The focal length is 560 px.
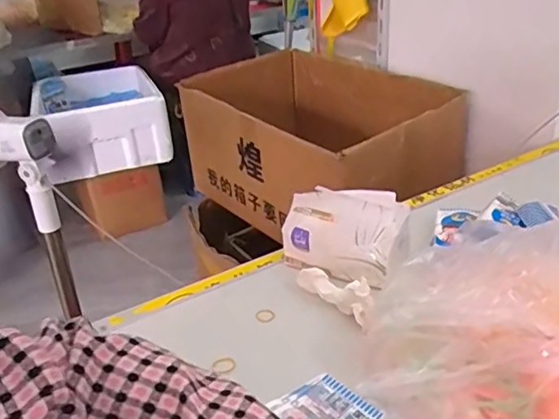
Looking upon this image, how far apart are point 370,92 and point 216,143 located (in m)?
0.351

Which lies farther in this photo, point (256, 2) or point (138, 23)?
point (256, 2)

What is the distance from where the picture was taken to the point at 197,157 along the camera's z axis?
48.27 inches

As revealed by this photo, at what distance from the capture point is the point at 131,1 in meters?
1.851

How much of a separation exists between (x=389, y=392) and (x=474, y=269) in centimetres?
12.1

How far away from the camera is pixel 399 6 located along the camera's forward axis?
116.0 cm

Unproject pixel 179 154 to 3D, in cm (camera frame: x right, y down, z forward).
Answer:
(-33.3, -18.2, 184.7)

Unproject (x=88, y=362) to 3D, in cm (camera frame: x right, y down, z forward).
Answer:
(-10.9, 8.8, 31.8)

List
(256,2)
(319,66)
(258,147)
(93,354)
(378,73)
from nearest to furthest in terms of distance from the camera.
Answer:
(93,354)
(258,147)
(378,73)
(319,66)
(256,2)

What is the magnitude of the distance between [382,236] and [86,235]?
1.406 metres

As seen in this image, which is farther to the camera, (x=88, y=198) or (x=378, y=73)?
(x=88, y=198)

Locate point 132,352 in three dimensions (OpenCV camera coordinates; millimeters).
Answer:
(-88, 86, 334)

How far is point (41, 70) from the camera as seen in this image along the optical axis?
2418mm

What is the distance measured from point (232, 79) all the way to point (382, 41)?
0.336 meters

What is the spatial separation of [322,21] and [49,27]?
1.083 m

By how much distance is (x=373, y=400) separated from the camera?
458mm

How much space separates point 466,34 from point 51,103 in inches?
51.05

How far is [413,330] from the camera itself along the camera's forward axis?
0.451 m

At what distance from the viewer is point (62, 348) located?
0.327 meters

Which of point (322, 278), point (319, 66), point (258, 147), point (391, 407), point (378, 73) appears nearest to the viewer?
point (391, 407)

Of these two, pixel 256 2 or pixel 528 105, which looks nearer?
pixel 528 105

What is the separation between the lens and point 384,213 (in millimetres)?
595

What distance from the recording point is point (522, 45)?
1.306 meters
